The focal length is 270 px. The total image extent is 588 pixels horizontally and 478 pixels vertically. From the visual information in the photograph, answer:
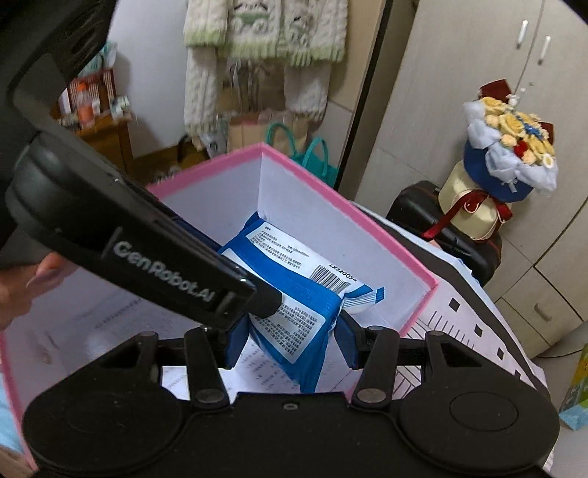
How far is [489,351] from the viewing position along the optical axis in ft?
0.92

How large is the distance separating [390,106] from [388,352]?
2.943 ft

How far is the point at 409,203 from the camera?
2.274ft

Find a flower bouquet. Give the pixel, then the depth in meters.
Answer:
[507,154], 0.384 meters

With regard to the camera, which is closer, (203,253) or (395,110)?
(203,253)

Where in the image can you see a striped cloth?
[470,320]

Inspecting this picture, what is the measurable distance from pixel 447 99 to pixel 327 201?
27.61 inches

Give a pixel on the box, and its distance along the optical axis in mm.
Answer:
[368, 228], 212 mm

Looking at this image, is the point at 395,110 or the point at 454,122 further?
the point at 395,110

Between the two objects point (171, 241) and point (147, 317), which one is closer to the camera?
point (171, 241)

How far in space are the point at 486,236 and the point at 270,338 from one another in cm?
68.3

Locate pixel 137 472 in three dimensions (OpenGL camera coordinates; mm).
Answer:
(-28, -39, -33)

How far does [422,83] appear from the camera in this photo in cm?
63.5

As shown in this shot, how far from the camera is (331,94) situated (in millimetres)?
1001

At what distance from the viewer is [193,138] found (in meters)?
1.36

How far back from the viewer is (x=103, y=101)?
31.05 inches

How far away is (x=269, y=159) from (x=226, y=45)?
679mm

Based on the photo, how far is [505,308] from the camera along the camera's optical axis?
78.8 cm

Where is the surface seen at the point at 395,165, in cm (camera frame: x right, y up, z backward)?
(35.7, 31.3, -86.3)

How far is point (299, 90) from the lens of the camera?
0.96 metres
